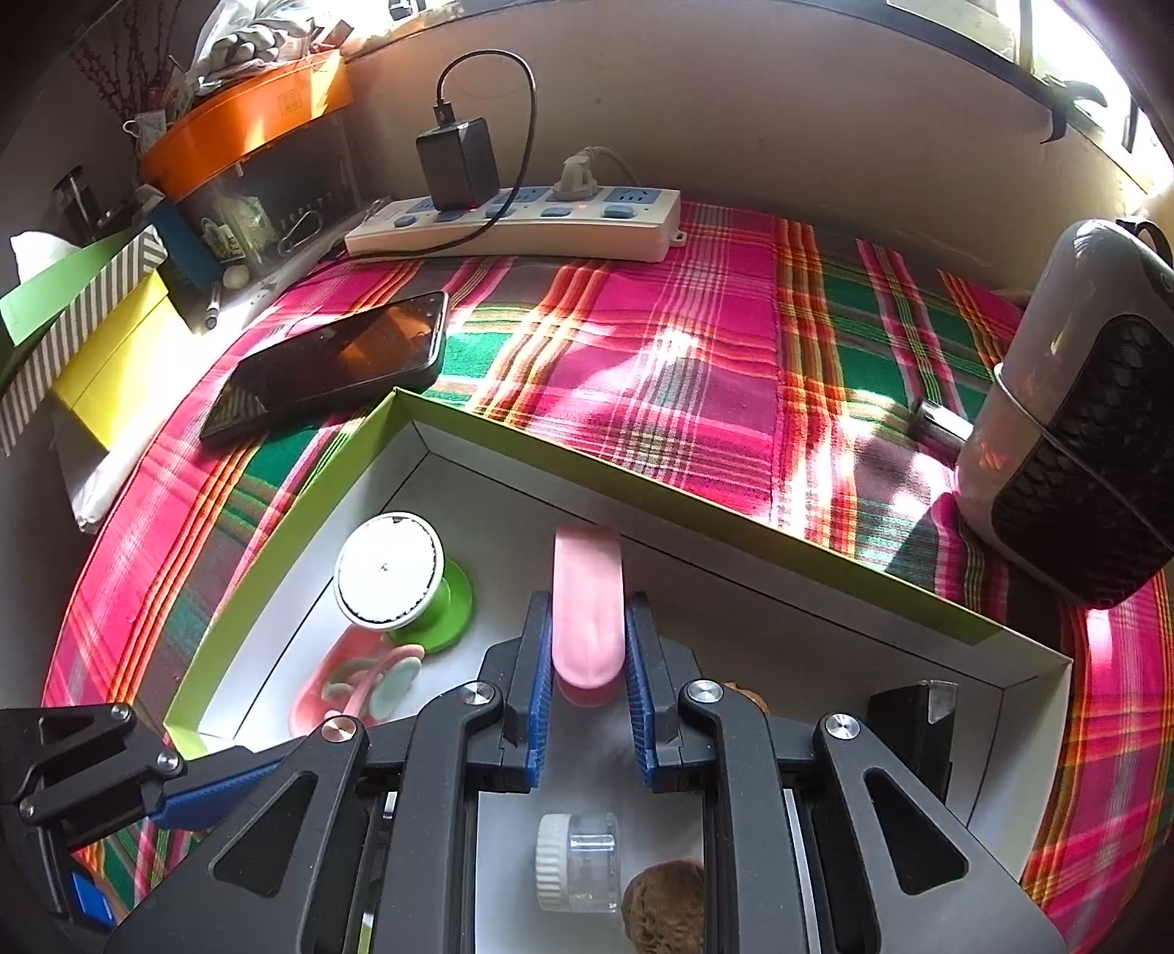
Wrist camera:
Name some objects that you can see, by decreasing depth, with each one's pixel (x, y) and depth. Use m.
1. black power adapter: [458, 164], 0.239 m
2. white power strip: [618, 222], 0.230 m
3. black smartphone: [355, 360], 0.201 m
4. white green cardboard box: [814, 630], 0.119 m
5. clear jar with white lid: [577, 865], 0.072 m

